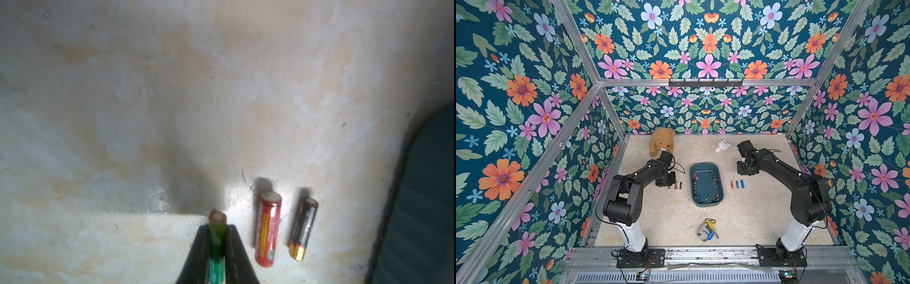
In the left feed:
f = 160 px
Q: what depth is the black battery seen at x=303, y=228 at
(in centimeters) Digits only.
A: 10.7
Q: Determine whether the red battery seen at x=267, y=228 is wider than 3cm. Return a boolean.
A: false
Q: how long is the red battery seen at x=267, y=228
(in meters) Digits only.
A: 0.049
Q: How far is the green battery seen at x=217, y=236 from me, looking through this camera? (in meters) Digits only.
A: 0.082
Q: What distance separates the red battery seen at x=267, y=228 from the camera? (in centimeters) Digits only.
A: 10.0
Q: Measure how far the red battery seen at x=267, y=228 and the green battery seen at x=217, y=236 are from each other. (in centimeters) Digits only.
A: 3.6
